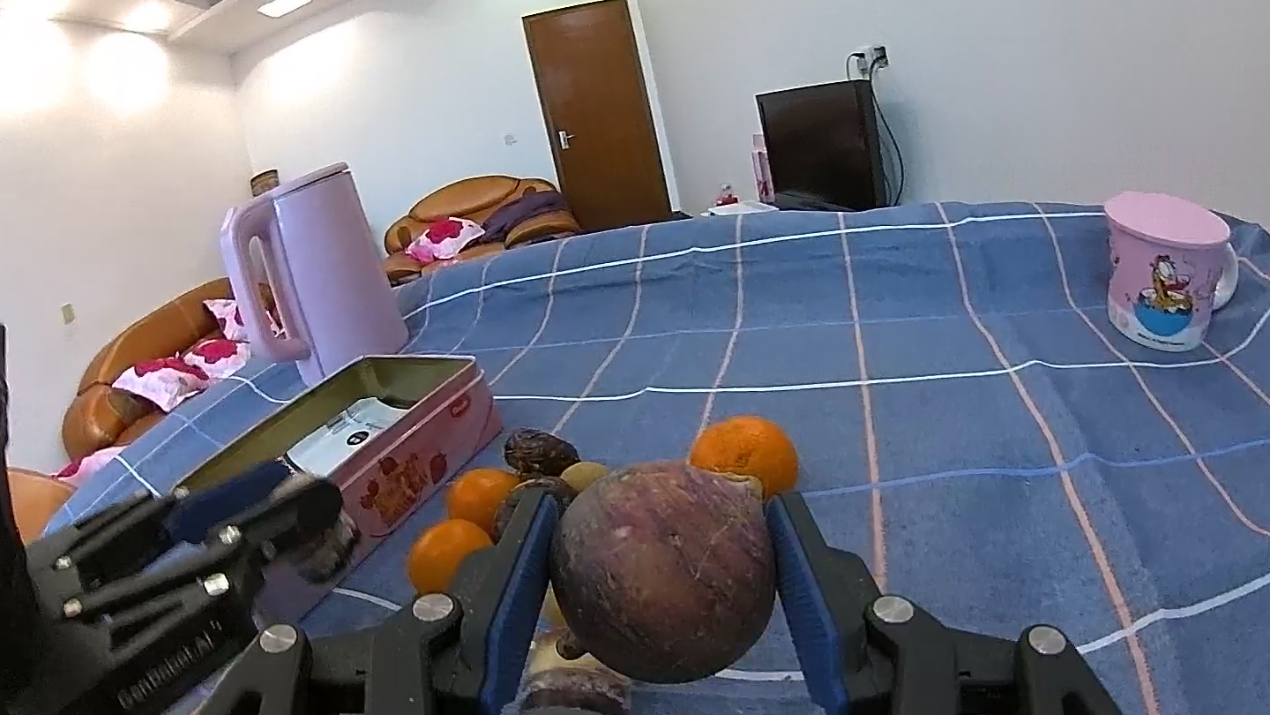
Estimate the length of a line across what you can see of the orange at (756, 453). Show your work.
Real size: about 4.3 cm
Opposite edges: (705, 430), (797, 473)
Size in pixels = sqrt((797 - 705)^2 + (473 - 430)^2) = 102 px
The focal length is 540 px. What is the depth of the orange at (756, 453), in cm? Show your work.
Depth = focal length * real size / size in pixels = 540 * 4.3 / 102 = 22.8 cm
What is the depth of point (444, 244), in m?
3.335
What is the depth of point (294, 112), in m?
3.425
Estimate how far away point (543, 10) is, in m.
3.675
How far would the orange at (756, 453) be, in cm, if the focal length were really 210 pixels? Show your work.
Depth = focal length * real size / size in pixels = 210 * 4.3 / 102 = 8.9 cm
